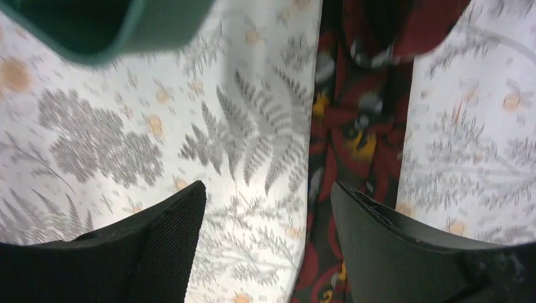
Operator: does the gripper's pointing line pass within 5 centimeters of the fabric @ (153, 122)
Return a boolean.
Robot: False
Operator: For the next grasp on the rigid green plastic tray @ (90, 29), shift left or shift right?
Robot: From what I can see, left.
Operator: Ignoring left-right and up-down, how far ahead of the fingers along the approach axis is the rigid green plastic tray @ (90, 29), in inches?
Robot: Looks like 2.7 inches.
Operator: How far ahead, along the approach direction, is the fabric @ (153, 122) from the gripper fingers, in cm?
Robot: 8.7 centimeters or so.
